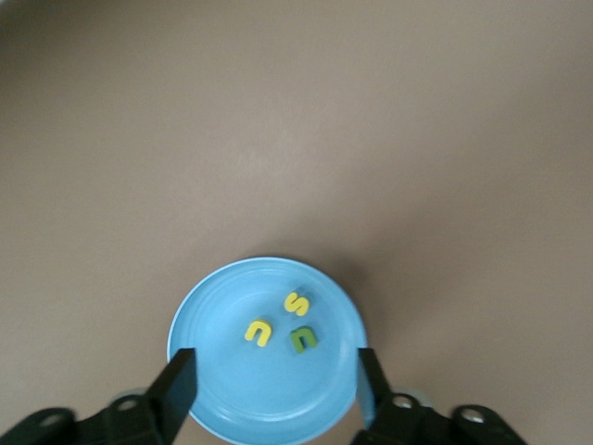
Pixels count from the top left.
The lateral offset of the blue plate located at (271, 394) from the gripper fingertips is 0.020 meters left.
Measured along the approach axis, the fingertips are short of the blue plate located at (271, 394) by 0.197 meters.
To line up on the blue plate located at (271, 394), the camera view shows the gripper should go down.
